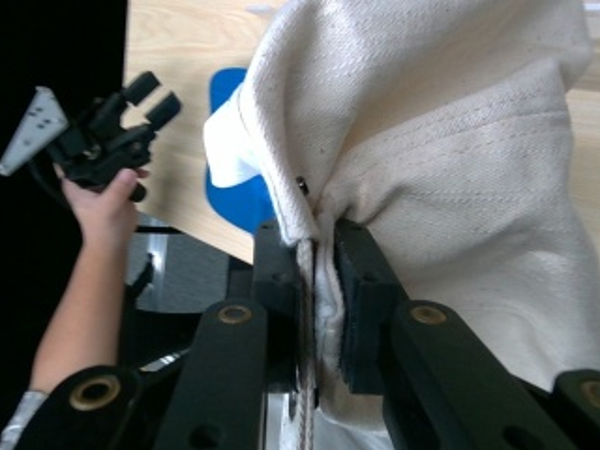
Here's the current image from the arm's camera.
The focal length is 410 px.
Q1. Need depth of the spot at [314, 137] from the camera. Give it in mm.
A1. About 111 mm.

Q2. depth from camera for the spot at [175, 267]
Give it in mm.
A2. The camera is 1797 mm from the spot at [175, 267].

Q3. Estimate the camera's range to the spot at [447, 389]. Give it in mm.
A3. Roughly 57 mm.

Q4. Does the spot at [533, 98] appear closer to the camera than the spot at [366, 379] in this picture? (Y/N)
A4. N

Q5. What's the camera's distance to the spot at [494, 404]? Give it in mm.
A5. Somewhere near 55 mm.

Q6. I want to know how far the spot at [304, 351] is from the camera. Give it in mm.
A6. Approximately 87 mm.

